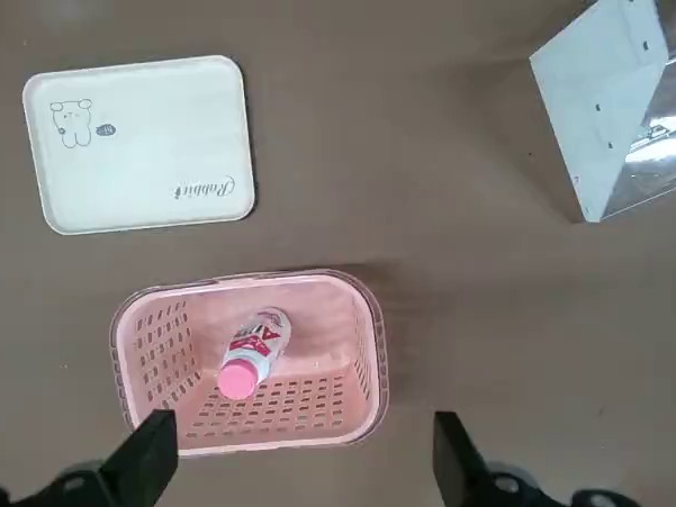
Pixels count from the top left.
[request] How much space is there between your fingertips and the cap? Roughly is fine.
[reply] About 0.30 m.
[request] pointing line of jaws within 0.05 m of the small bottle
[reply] No.
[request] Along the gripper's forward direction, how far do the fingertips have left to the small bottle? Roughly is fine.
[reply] About 0.32 m.
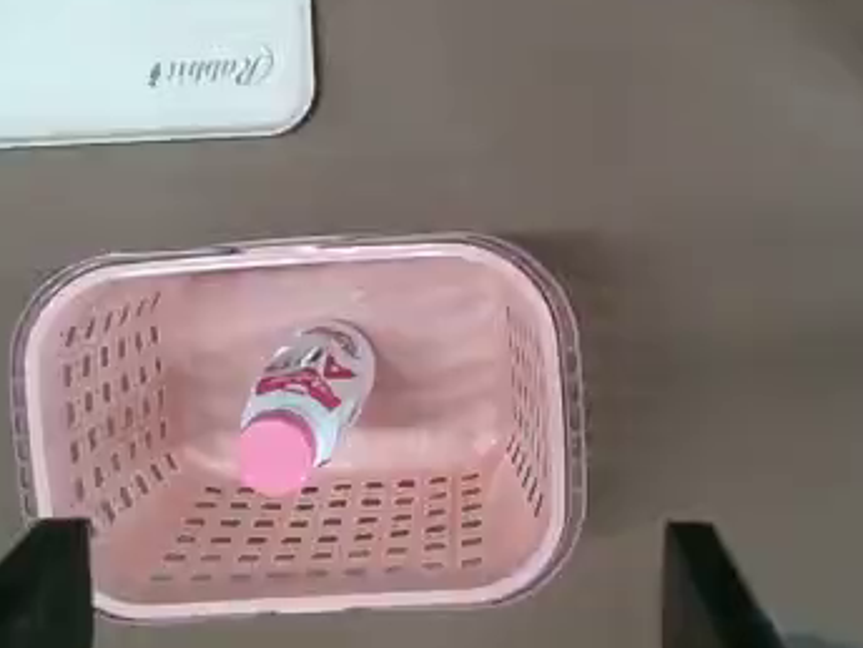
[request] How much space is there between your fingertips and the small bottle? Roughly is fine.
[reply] About 0.36 m.
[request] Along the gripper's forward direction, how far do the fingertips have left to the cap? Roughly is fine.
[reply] About 0.31 m.
